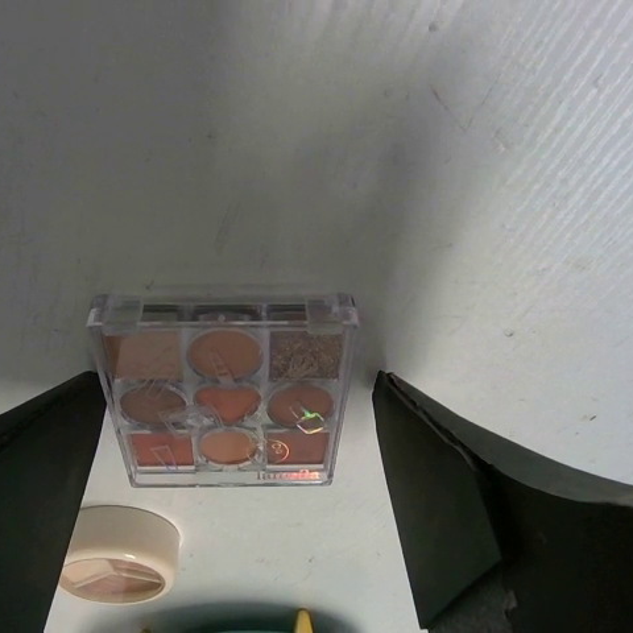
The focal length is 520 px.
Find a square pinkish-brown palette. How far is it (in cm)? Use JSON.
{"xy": [222, 389], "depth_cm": 14.4}
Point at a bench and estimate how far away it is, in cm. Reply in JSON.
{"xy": [234, 158], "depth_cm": 10.5}
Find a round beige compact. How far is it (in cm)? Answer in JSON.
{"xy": [116, 551], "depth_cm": 18.4}
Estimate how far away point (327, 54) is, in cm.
9.2
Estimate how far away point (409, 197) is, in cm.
11.2
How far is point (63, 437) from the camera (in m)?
0.12
